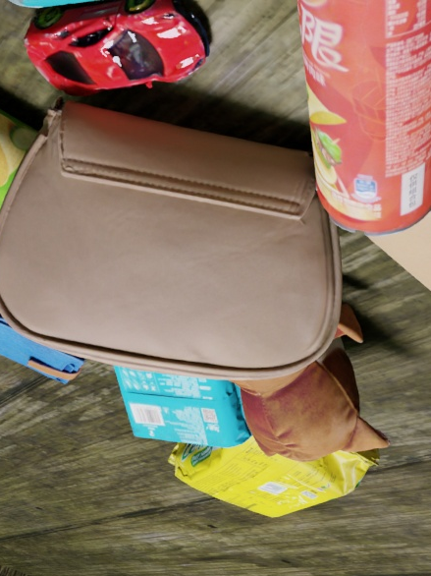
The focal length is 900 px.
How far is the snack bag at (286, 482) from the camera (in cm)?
97.8
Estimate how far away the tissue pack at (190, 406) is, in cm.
84.1
